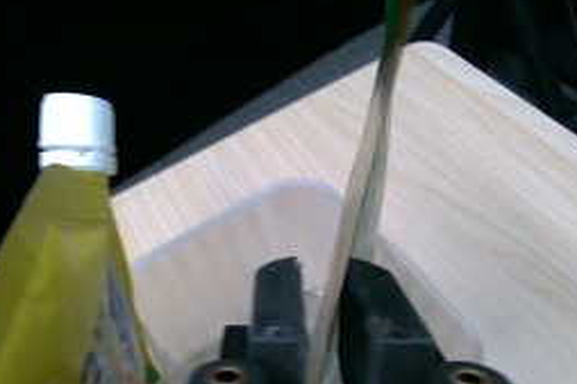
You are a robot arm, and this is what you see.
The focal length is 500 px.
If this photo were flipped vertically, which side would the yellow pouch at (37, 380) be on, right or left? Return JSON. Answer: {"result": "left"}
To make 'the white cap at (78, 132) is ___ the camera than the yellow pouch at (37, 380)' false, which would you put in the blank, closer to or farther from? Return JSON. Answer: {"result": "closer to"}
